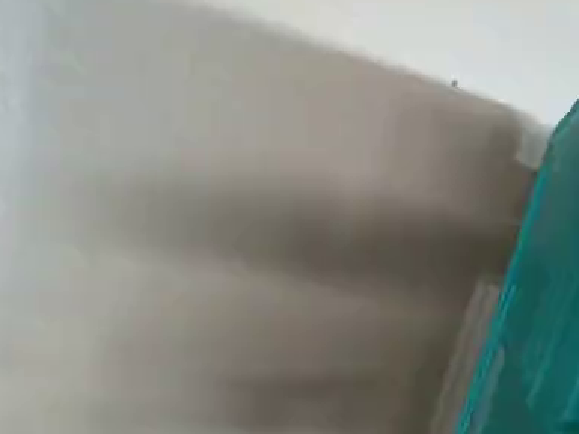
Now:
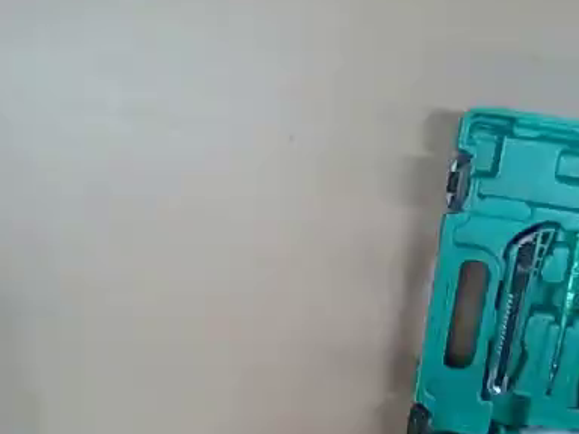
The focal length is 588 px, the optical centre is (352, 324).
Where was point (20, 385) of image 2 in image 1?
out of view
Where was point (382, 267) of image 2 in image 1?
out of view
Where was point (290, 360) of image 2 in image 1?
out of view
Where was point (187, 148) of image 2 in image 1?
out of view
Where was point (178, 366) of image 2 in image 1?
out of view
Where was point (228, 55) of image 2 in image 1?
out of view
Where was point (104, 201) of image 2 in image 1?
out of view
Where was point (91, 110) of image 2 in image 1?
out of view
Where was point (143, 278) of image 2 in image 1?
out of view
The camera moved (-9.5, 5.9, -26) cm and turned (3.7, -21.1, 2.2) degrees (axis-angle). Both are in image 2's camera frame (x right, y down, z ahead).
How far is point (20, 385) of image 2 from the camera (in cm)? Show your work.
In image 1: out of view, so can't triangulate
Estimated depth ~ 54.5 cm
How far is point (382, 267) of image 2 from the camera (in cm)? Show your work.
In image 1: out of view, so can't triangulate
Estimated depth ~ 53.9 cm
